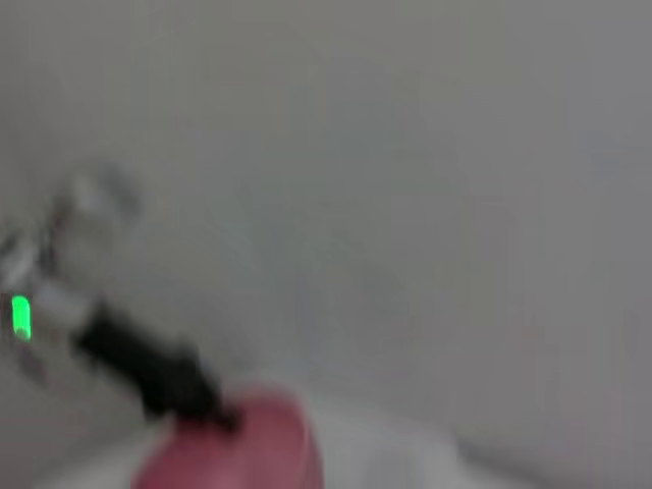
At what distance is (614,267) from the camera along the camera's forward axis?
40.6 cm

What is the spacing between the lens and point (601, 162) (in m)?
0.387

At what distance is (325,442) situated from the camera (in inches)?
25.50

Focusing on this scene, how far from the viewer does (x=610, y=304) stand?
0.415m

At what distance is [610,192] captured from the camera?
0.390m

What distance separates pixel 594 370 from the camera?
0.446 m
